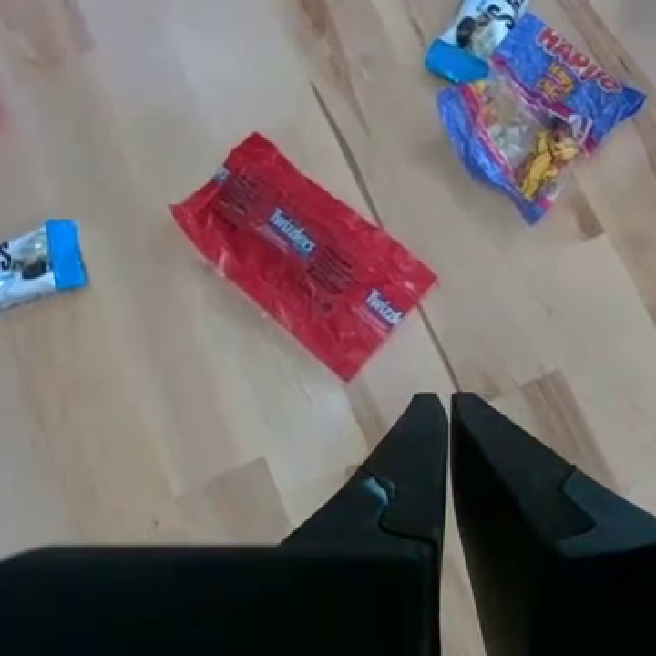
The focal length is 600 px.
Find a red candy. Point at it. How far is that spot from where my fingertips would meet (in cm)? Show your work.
Where the fingertips would meet: pixel (460, 423), depth: about 10.9 cm
Red candy: pixel (321, 266), depth: about 25.9 cm
Forward = object depth - fingertip depth = 25.9 - 10.9 = 15.0 cm
Right of the fingertips: about -4.6 cm
Down from the fingertips: about -4.3 cm
Straight-line distance = sqrt(forward^2 + right^2 + down^2) = sqrt(15.0^2 + (-4.6)^2 + (-4.3)^2) = 16.3 cm
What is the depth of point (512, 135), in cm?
25.7
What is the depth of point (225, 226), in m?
0.266
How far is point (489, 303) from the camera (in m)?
0.257
